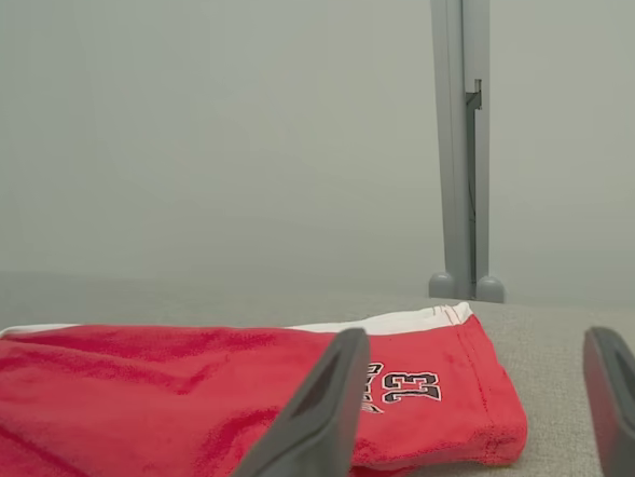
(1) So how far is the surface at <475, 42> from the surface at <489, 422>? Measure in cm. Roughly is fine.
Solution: About 51 centimeters
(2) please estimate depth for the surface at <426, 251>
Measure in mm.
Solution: About 748 millimeters
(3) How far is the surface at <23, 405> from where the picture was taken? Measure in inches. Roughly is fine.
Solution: About 11 inches
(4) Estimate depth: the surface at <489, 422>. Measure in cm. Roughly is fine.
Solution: About 23 centimeters
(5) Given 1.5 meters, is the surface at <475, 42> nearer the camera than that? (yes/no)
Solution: Yes
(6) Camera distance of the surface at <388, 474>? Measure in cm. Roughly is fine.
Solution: About 23 centimeters
